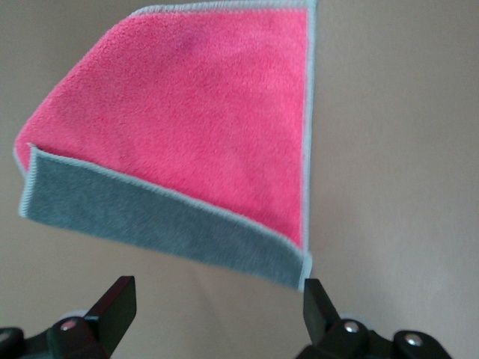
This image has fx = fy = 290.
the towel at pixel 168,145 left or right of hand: Left.
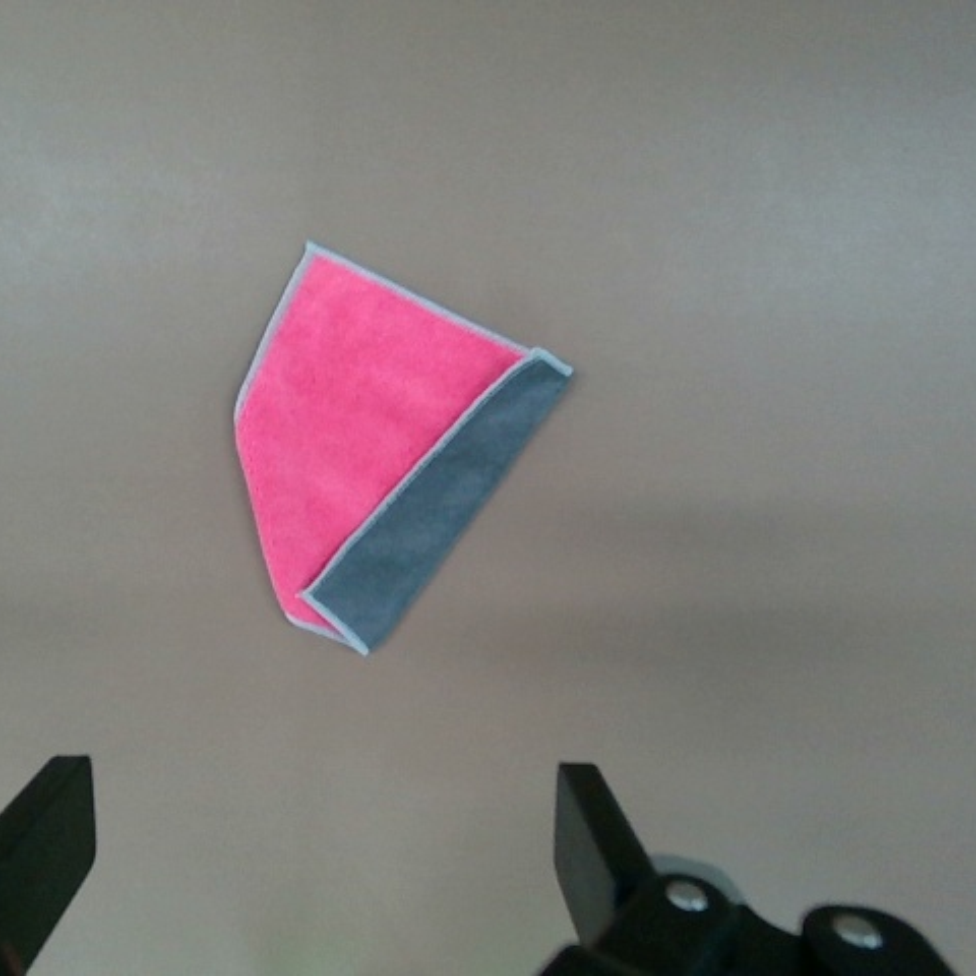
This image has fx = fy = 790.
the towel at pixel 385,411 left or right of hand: Right.
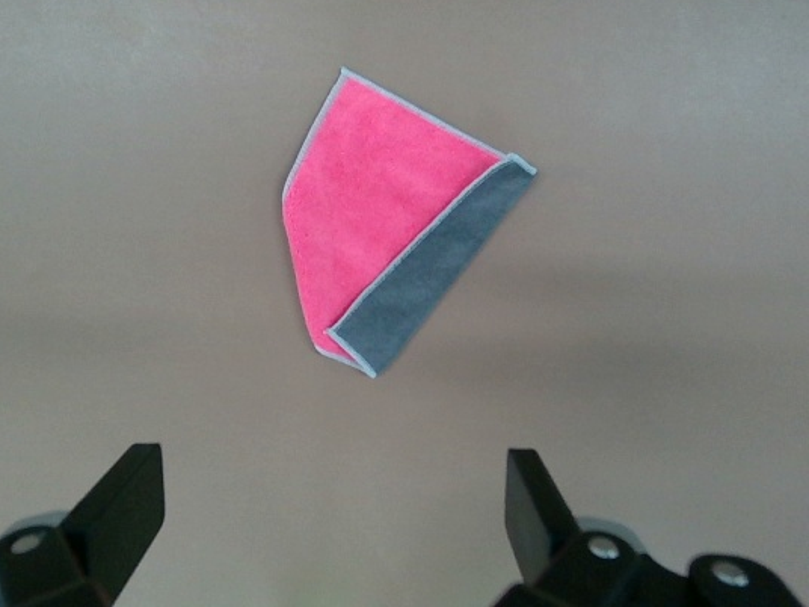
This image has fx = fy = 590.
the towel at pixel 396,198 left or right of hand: Right.
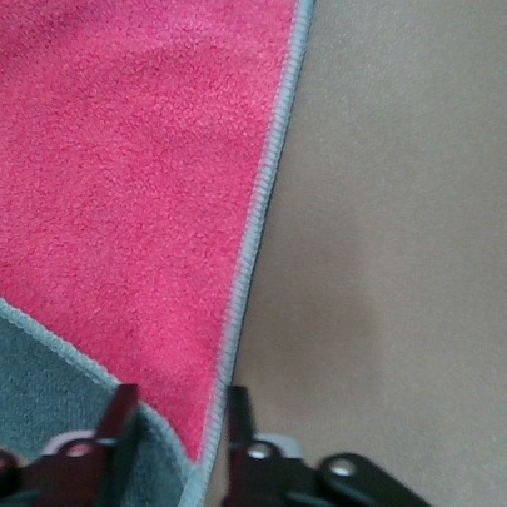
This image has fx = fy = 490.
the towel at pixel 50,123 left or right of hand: Left.
